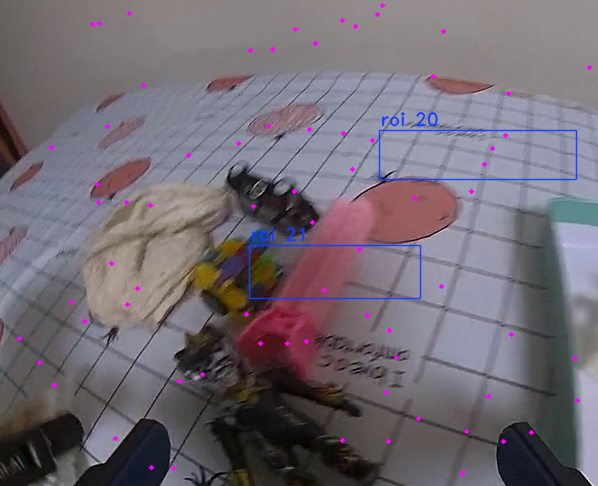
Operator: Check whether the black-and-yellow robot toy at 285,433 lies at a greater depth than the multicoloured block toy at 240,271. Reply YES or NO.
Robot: NO
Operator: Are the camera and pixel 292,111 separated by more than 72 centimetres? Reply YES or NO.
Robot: NO
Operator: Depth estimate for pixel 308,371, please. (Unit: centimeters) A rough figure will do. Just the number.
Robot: 17
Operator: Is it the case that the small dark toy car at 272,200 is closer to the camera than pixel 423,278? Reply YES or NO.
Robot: NO
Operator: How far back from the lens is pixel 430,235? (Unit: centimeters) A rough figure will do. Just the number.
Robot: 22
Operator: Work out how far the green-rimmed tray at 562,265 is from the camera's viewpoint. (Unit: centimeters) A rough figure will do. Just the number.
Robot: 15
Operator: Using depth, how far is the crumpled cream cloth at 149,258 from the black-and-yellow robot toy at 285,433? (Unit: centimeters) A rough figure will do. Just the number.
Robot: 13
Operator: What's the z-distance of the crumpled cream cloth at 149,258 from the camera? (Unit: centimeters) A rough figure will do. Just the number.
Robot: 22
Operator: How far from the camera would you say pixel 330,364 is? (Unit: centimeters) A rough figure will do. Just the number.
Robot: 18
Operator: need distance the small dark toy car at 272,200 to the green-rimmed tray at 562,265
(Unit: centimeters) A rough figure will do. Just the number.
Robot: 16
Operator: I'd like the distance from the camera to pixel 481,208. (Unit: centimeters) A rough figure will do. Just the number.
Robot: 23
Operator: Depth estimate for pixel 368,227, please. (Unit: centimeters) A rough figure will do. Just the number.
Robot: 22
